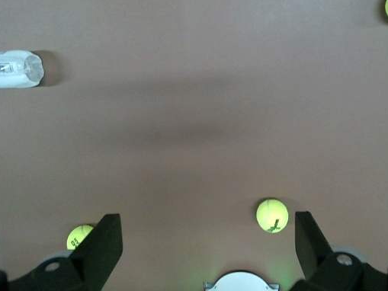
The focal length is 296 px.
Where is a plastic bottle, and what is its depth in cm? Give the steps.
Pixel: (12, 70)
Edges: (13, 50), (13, 87)
Apparent size = 87 - 50 = 37 px
Physical size ≈ 7.3 cm
Depth = focal length × physical size / apparent size = 296 × 7.3 / 37 = 58.4 cm
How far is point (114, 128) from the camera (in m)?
0.648
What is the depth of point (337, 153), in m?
0.632
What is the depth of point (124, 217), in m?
0.705
